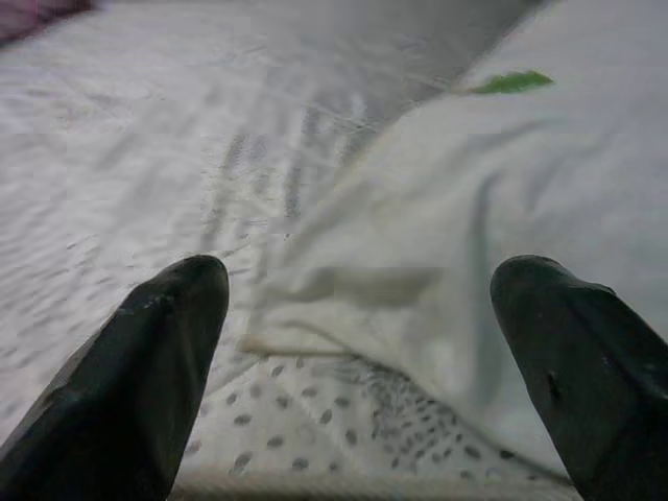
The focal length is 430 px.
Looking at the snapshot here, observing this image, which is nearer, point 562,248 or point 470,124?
point 562,248

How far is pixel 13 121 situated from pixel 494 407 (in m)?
0.660

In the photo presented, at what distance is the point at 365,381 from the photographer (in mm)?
242

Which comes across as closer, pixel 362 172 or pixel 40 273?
pixel 362 172

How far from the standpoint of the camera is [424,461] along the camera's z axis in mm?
208

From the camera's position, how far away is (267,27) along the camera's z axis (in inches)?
35.99

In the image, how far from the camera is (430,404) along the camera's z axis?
0.757ft

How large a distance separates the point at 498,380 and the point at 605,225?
0.086 m

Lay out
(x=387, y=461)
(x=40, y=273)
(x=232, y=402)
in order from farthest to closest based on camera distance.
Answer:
(x=40, y=273)
(x=232, y=402)
(x=387, y=461)

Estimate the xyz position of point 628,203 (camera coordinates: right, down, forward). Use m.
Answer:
(0.119, -0.020, 0.173)

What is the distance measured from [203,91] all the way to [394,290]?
514 millimetres

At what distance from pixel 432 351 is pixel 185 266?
16.3 cm

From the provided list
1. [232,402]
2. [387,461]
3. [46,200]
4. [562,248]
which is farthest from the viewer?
[46,200]

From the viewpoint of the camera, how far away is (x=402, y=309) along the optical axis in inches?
9.26

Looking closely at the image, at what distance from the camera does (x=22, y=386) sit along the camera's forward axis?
0.805 feet

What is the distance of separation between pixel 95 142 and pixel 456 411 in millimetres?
490

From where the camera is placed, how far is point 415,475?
0.669 ft

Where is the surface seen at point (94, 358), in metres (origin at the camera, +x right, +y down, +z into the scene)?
(-0.035, 0.016, 0.061)

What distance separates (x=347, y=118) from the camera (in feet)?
1.740

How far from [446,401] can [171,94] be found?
575mm

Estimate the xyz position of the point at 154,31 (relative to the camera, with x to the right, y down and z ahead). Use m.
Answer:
(-0.401, -0.481, 0.922)

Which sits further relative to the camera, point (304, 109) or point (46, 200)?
point (304, 109)

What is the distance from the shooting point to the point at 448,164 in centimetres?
21.4
